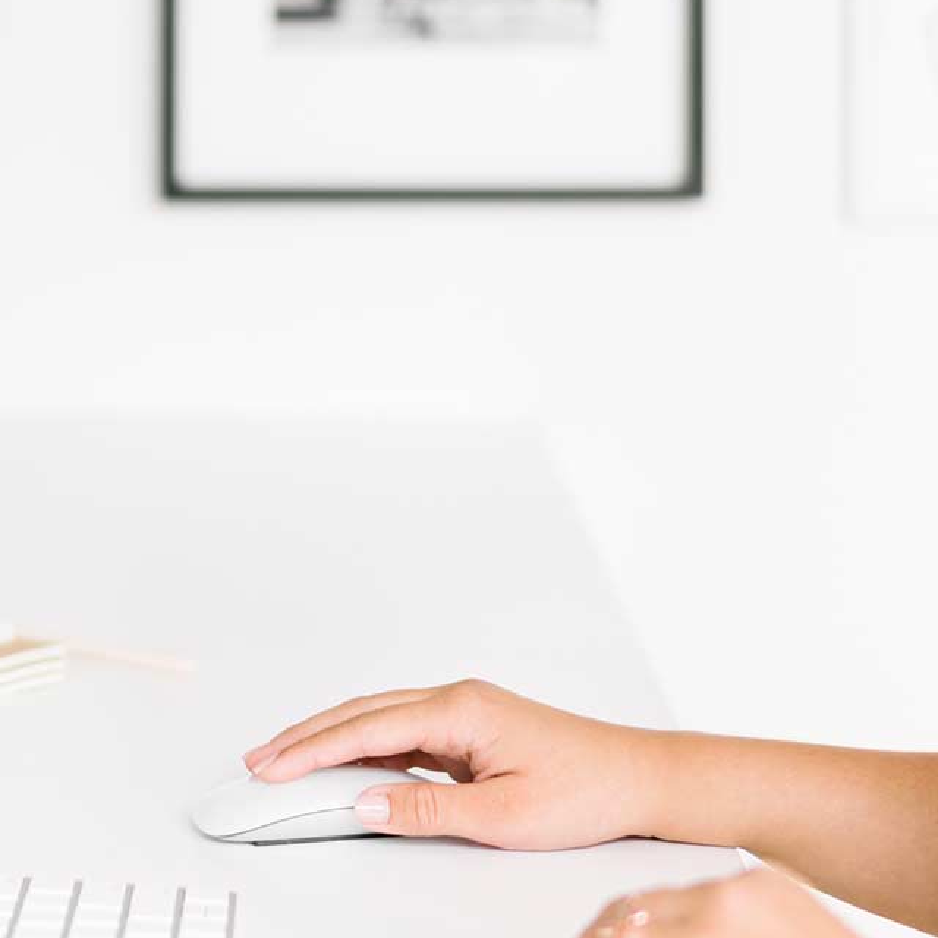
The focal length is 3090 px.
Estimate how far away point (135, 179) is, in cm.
219.6
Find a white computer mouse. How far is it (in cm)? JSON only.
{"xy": [292, 805], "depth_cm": 128.7}
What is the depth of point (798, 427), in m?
2.182
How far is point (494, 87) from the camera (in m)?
2.155
